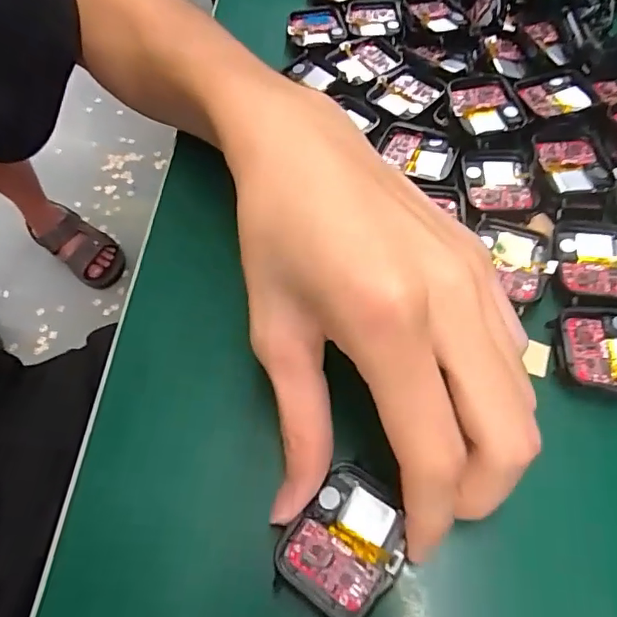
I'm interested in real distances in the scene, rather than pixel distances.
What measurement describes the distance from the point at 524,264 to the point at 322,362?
11.4cm

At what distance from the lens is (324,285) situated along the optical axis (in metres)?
0.153

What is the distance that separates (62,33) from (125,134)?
1.180m

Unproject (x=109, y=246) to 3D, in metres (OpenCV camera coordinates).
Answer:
(-0.435, -0.140, 1.175)

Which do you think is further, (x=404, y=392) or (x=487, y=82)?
(x=487, y=82)

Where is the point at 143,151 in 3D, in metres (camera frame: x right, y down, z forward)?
(-0.428, -0.418, 1.372)

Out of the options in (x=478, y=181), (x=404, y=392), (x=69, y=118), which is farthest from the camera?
(x=69, y=118)

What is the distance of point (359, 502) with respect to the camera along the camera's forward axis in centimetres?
18.6

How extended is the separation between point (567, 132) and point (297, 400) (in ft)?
0.661

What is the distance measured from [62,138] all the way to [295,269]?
4.926ft

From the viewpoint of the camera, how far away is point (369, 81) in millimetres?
297

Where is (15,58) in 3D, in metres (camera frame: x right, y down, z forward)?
(-0.157, -0.136, 0.284)

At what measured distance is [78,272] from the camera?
1.117 m

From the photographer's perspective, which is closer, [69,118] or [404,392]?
[404,392]

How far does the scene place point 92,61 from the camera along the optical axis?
1.053 feet

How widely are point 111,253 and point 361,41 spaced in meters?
0.970

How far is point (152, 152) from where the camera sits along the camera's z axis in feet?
4.483

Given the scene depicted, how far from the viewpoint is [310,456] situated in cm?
18.3

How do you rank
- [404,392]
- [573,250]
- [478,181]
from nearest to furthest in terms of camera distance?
[404,392] < [573,250] < [478,181]

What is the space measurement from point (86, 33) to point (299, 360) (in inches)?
10.18

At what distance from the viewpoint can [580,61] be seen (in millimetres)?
280

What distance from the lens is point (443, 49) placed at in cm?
30.6

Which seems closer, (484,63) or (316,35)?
(484,63)
